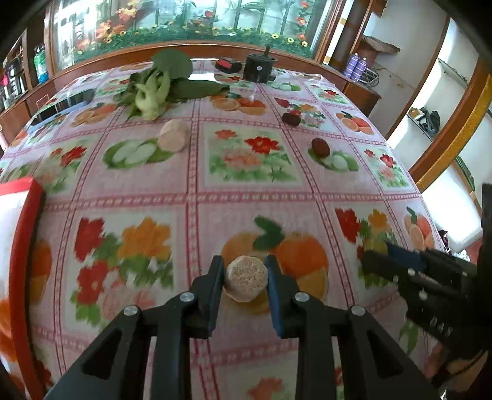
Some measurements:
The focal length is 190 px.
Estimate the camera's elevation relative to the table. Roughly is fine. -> Approx. 5 inches.
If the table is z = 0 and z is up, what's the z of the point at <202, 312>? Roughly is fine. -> Approx. 2 inches.
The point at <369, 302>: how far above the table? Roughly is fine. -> Approx. 0 inches.
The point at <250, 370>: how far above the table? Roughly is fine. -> Approx. 0 inches.
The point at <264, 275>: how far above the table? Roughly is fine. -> Approx. 1 inch.
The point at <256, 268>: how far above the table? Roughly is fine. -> Approx. 1 inch.
